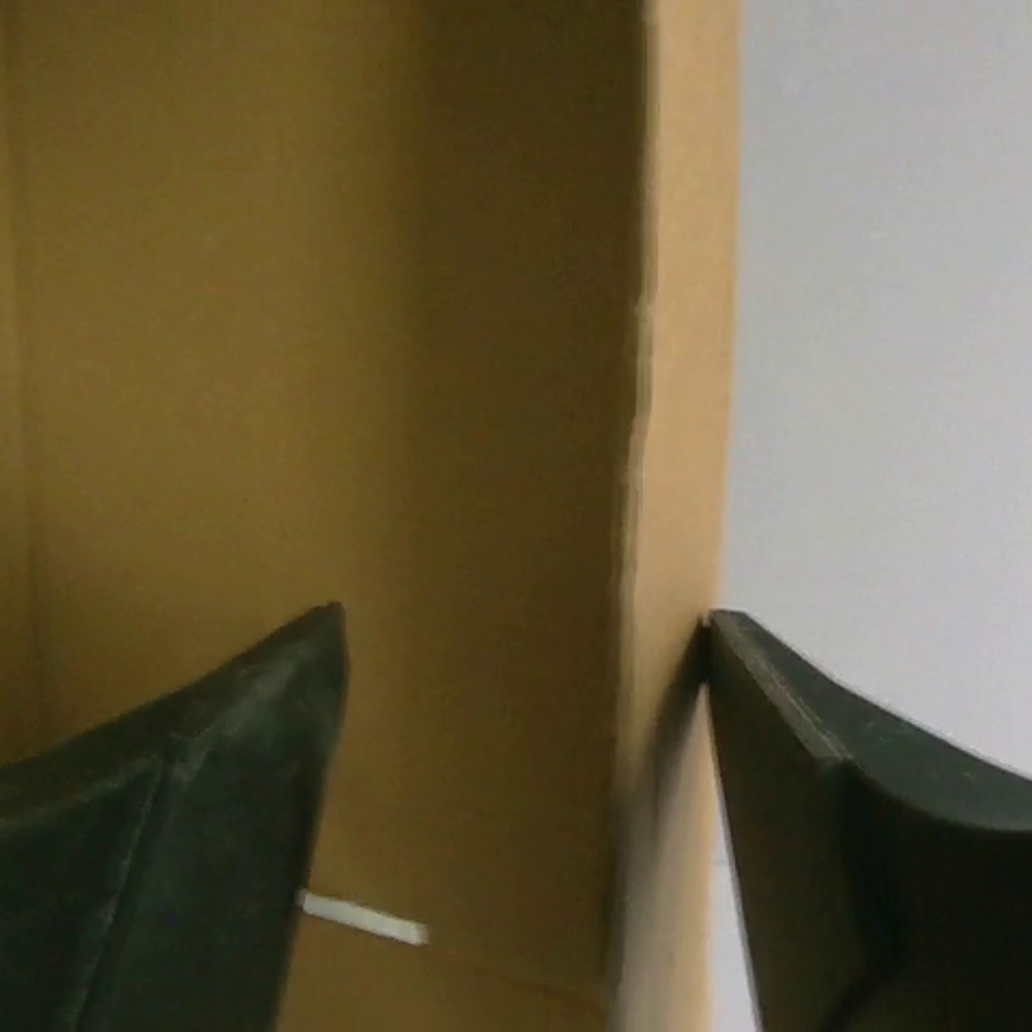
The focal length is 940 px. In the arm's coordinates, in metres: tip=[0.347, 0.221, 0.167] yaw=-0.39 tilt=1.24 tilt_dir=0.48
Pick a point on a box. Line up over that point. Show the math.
Box: pixel (185, 310)
Going straight down, the gripper lands at: (56, 577)
Error right in the image ≈ 0.007 m
Error up in the image ≈ 0.057 m
Image right, in the arm's axes = (cos(yaw), sin(yaw)) = (cos(-0.39), sin(-0.39)) = (0.925, -0.380)
Image up, in the arm's axes = (-sin(yaw), cos(yaw)) = (0.380, 0.925)
Move = error right × image right + error up × image up = 0.007 × (0.925, -0.380) + 0.057 × (0.380, 0.925) = (0.028, 0.050) m
Target = tip + move = (0.347, 0.221) + (0.028, 0.050) = (0.375, 0.271) m
Distance to move = √(0.028² + 0.050²) = 0.057 m
Already lined up (within 0.02 m)? 0.057 ≥ 0.02, so no
